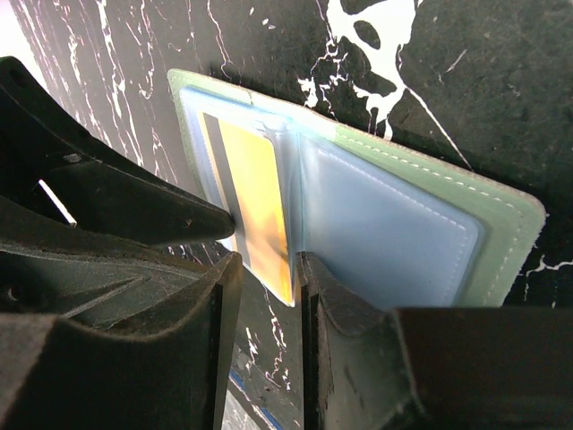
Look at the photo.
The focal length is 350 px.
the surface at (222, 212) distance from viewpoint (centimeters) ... 17.8
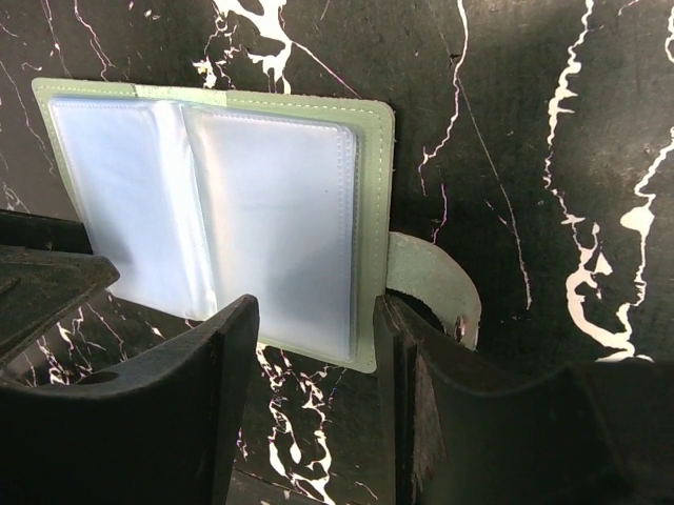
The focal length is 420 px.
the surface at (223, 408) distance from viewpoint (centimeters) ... 9.8
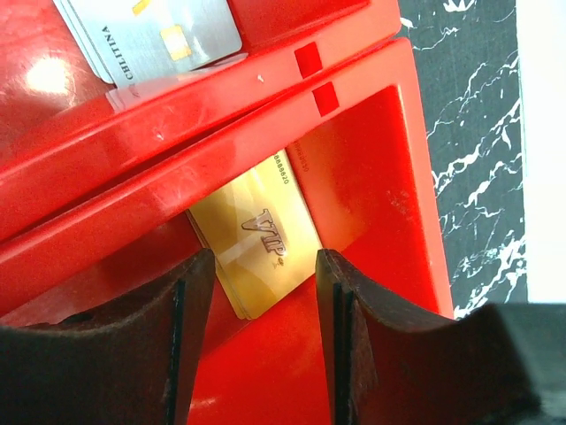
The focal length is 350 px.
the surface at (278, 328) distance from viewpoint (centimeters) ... 18.2
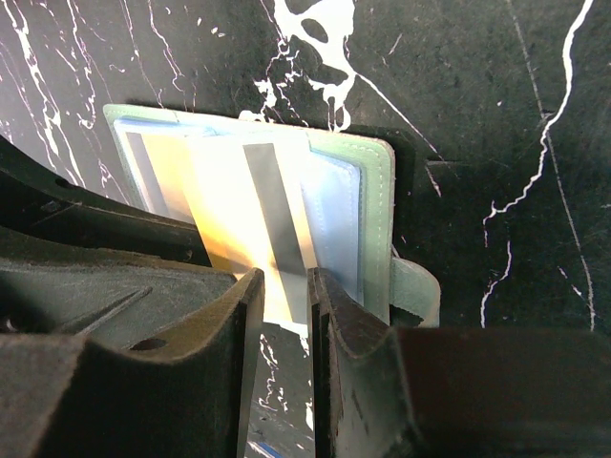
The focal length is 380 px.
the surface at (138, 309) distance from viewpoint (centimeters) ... 14.5
